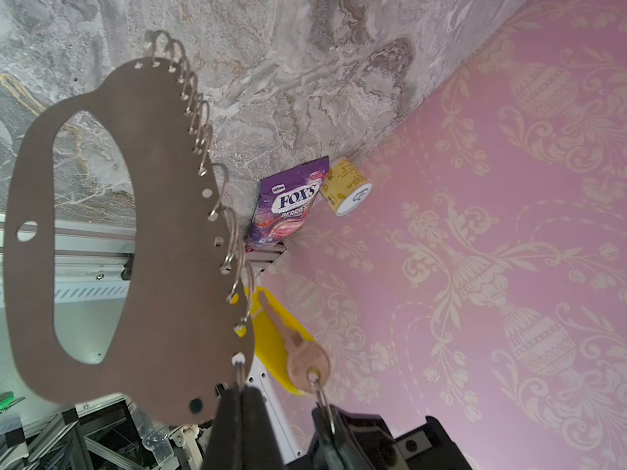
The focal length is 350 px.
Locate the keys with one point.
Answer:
(308, 358)

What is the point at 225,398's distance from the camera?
88mm

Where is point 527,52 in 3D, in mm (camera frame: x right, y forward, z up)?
(364, 679, 302)

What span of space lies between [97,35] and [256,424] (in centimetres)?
23.8

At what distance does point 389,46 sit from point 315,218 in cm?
39.6

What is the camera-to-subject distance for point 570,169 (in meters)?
0.654

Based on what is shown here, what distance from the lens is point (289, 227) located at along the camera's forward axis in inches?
23.89

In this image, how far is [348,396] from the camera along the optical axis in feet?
2.440

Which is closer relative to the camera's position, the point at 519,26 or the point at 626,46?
the point at 626,46

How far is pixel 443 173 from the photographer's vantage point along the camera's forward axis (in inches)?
27.99

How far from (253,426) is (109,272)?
0.399 m

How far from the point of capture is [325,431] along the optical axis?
14.3cm

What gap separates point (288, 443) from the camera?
0.795 metres

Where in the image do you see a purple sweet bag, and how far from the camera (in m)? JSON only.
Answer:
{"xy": [288, 203], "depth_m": 0.545}

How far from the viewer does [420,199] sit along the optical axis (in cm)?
72.2

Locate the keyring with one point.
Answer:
(165,235)

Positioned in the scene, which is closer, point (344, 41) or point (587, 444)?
point (344, 41)

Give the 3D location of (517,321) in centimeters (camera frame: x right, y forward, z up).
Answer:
(32.2, 66.6, -12.9)

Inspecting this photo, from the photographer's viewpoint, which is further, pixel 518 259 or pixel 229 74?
pixel 518 259

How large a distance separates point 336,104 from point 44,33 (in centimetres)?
34.9
